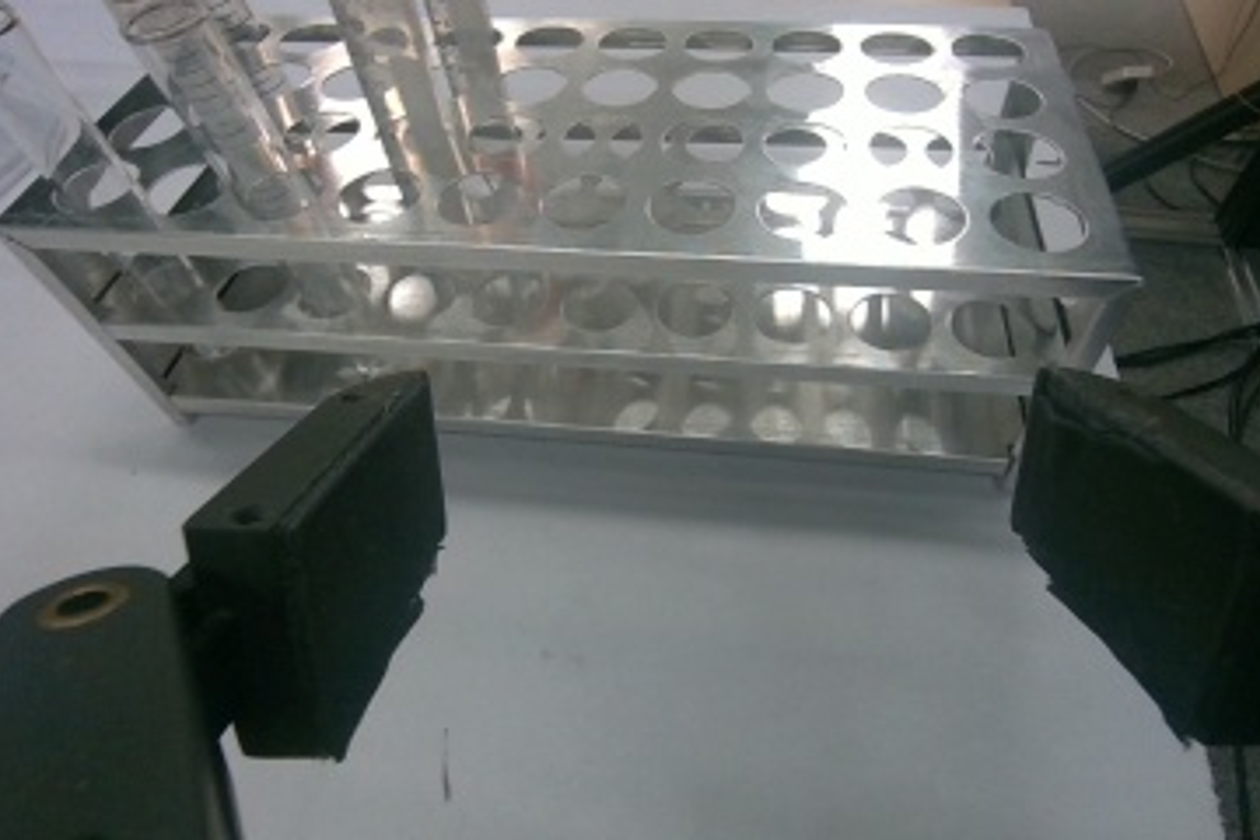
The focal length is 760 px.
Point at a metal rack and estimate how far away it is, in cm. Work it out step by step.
Pixel: (764, 243)
Endpoints: (16, 205), (1128, 255)
Size in the image = √((1128 − 16)² + (255 − 205)²) = 1113 px
Physical size ≈ 24.2 cm
Distance = focal length × physical size / size in the image = 760 × 24.2 / 1113 = 16.5 cm
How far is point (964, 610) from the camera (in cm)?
18.2
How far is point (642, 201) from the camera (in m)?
0.162
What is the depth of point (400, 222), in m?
0.164
